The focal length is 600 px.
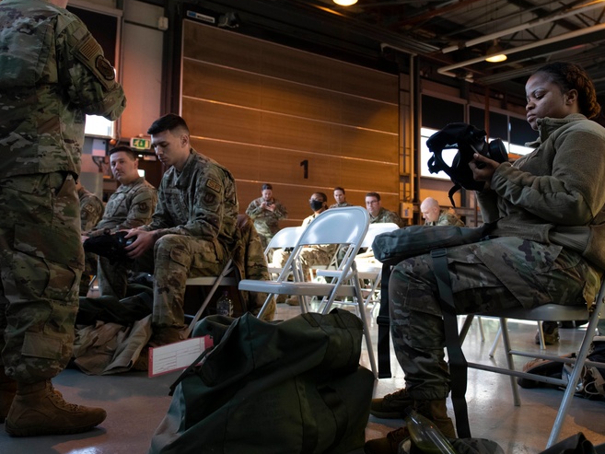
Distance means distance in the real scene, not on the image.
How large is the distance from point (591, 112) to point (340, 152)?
1020 cm

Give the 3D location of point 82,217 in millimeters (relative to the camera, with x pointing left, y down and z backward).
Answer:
(2226, -99, -6269)

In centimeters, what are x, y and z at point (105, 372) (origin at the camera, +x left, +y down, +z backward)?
(100, 74, -318)

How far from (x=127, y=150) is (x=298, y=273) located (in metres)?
2.12

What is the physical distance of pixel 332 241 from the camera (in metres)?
3.24

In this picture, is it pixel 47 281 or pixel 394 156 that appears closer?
pixel 47 281

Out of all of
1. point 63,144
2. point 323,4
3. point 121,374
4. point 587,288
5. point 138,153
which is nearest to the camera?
point 587,288

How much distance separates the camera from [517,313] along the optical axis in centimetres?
188

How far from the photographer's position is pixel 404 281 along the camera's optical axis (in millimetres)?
1905

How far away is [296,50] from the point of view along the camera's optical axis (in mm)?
11629

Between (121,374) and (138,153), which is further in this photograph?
(138,153)

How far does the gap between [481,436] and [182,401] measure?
105 cm

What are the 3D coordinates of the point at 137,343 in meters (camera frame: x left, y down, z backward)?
(0.87, 0.62, -3.28)

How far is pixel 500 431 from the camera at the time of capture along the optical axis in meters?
2.13

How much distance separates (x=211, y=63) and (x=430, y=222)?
4.97 metres

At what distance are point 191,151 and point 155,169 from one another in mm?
6205

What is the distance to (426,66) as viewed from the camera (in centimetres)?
1386

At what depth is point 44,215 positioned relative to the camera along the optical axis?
84.3 inches

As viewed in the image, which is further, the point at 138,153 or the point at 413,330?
the point at 138,153

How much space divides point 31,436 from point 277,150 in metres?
9.46

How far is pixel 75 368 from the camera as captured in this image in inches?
130

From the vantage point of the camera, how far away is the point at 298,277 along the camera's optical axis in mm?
3794

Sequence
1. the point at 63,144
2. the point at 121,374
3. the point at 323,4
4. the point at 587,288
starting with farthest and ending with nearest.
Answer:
1. the point at 323,4
2. the point at 121,374
3. the point at 63,144
4. the point at 587,288
